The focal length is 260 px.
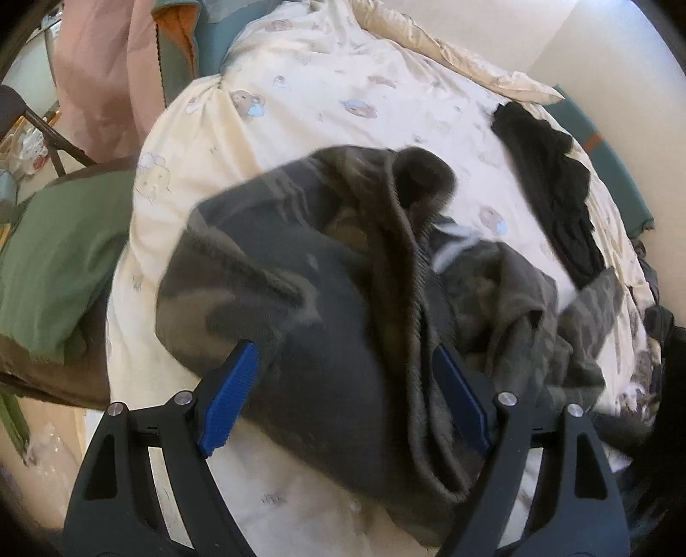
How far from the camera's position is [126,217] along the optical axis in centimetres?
20.0

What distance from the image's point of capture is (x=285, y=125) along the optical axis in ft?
0.873

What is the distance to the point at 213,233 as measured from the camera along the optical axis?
0.135 m

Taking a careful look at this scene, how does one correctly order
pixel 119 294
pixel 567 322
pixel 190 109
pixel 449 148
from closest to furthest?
pixel 119 294, pixel 190 109, pixel 567 322, pixel 449 148

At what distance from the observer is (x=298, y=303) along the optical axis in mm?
138

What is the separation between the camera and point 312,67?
0.326 metres

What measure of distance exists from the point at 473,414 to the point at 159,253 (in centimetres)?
24.0

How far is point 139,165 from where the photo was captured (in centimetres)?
18.6

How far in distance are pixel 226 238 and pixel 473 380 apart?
0.448ft

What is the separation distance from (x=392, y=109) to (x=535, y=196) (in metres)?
0.304

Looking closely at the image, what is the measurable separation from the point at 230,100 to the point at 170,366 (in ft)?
0.944

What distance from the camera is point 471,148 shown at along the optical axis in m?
0.393

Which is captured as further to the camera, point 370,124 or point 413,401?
point 370,124

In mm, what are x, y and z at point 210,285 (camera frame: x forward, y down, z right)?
(131, 5, -73)

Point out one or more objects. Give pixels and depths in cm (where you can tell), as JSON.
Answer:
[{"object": "teal cushion", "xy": [179, 55]}, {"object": "black garment", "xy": [552, 189], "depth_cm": 39.9}, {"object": "green cloth", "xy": [56, 256]}, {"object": "pink fabric", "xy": [103, 77]}, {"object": "camouflage pants", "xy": [300, 307], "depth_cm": 13.8}]

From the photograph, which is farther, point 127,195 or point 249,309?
point 127,195

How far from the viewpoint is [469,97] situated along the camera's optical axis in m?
0.511

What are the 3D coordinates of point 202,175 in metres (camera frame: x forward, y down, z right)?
(0.214, -0.096, -0.135)
